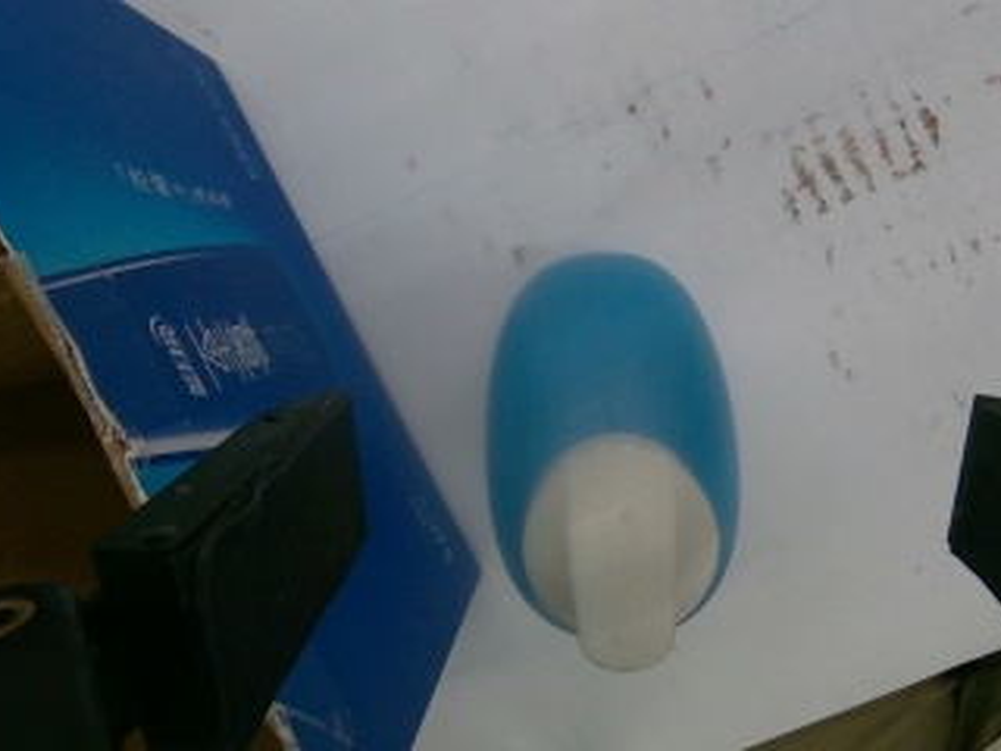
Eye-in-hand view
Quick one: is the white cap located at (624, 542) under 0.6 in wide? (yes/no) no
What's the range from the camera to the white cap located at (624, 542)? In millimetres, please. Estimated at 105 mm.
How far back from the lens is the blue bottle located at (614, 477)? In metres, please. Approximately 0.110 m.
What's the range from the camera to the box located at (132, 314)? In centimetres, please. 15.4 cm.
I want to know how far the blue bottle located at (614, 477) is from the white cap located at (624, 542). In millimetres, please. My estimate is 11 mm.
